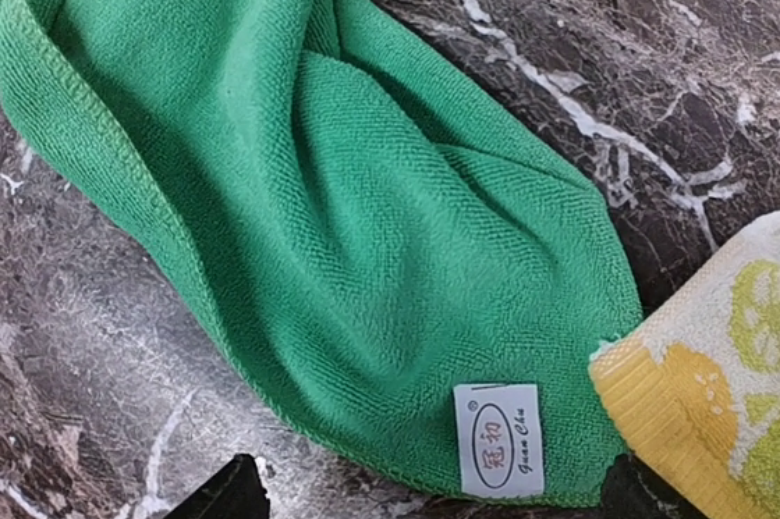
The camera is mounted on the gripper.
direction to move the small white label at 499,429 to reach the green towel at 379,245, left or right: left
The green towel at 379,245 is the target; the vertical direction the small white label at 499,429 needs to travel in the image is up.
